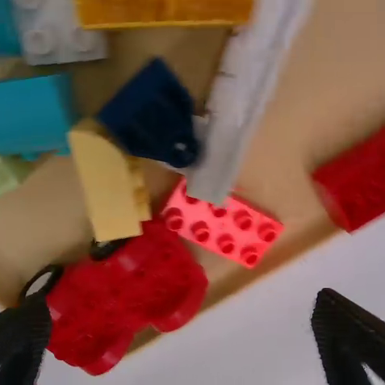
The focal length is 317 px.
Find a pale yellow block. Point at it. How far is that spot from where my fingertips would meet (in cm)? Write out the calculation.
Where the fingertips would meet: pixel (182, 308), depth ~ 9.5 cm
Pale yellow block: pixel (106, 185), depth ~ 13.0 cm
Forward = object depth - fingertip depth = 13.0 - 9.5 = 3.5 cm
Right of the fingertips ~ -3.1 cm
Down from the fingertips ~ -3.8 cm
Total distance = sqrt(forward**2 + right**2 + down**2) = sqrt(3.5**2 + (-3.1)**2 + (-3.8)**2) = 6.0 cm
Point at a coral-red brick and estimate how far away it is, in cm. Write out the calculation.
Position in the image: (222, 225)
Edge pixels: (208, 249), (234, 196)
Size in the image = sqrt((234 - 208)**2 + (249 - 196)**2) = 59 px
Physical size ~ 3.2 cm
Depth = focal length * physical size / size in the image = 317 * 3.2 / 59 = 17.2 cm
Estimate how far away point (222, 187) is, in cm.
12.9
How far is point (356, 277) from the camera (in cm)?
21.0
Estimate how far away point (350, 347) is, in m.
0.074
